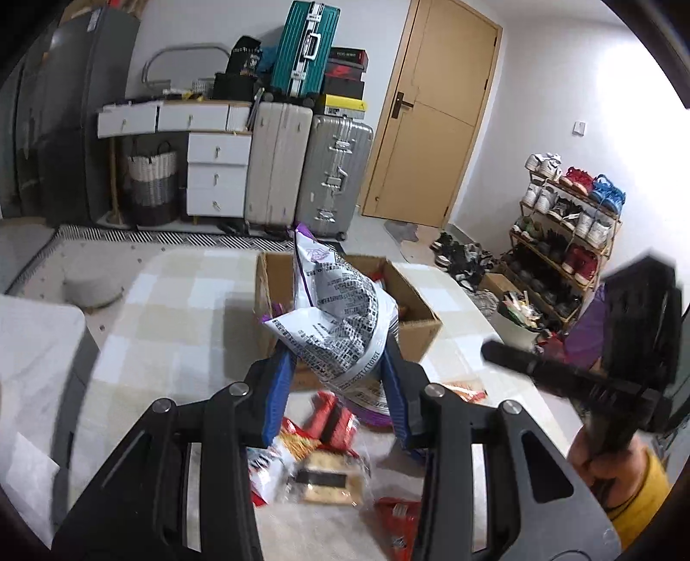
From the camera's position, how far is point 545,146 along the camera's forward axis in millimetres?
1451

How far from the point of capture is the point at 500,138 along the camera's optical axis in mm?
1954

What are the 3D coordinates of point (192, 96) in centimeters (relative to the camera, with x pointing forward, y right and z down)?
(125.1, -94.6, -113.5)

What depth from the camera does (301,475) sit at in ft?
0.777

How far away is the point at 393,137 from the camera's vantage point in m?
2.056

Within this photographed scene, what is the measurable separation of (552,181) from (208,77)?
2462 mm

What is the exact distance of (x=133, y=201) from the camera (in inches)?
55.55

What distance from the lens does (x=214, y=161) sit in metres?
1.400

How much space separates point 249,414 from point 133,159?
1.943 metres

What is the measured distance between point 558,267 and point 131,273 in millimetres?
2417

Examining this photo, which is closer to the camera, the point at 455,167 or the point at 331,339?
the point at 331,339

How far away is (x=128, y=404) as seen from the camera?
23.3cm

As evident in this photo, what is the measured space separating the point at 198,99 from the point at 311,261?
174.2 centimetres

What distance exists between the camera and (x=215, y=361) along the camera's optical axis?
13.48 inches

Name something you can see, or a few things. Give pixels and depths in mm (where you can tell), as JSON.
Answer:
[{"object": "wooden door", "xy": [431, 112], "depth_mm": 1959}, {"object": "shoe rack", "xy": [560, 216], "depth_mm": 1165}, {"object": "red snack bag", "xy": [398, 514]}, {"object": "table", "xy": [181, 302], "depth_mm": 416}, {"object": "yellow sleeve", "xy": [643, 504]}, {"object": "open cardboard box", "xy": [413, 341]}]

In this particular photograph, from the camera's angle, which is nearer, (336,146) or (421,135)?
(336,146)

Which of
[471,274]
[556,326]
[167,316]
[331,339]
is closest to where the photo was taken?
[331,339]

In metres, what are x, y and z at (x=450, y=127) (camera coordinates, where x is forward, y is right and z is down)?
(2.063, 1.045, -1.340)
